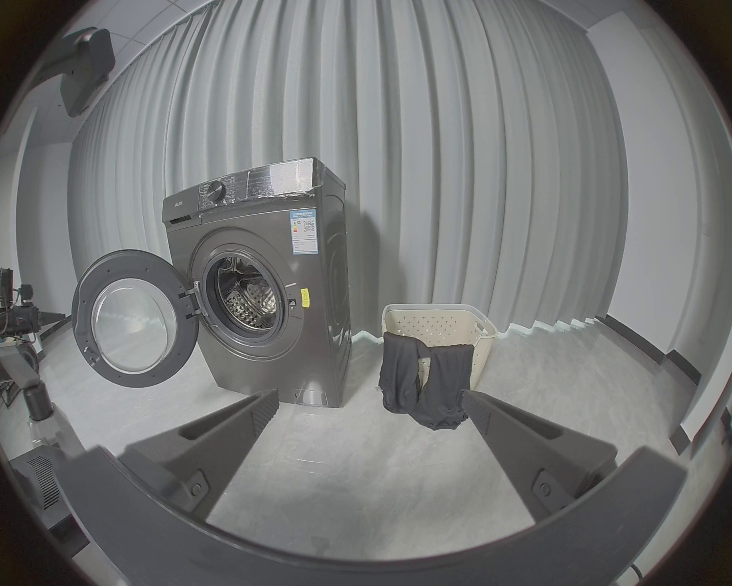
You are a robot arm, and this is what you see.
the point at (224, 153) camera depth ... 839 mm
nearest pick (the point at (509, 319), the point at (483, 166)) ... the point at (483, 166)
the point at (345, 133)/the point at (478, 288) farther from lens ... the point at (478, 288)
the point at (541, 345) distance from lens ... 985 mm
